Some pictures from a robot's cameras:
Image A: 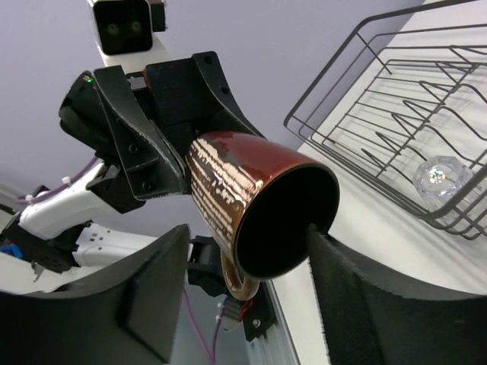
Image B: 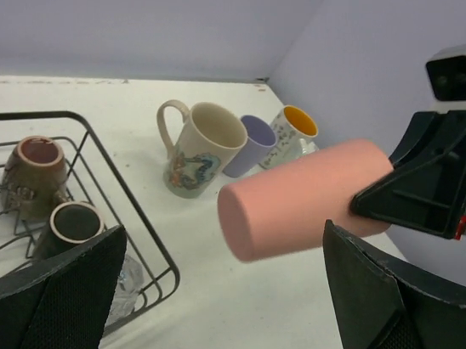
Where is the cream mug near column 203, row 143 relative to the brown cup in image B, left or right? right
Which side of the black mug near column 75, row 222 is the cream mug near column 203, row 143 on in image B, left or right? right
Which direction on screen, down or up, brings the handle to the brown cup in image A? up
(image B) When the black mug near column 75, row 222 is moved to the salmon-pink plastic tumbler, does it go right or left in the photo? right
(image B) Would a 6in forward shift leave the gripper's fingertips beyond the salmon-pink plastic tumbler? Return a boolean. true
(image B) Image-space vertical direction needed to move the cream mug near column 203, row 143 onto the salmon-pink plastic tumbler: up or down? down
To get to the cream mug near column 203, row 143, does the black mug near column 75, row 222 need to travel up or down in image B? up
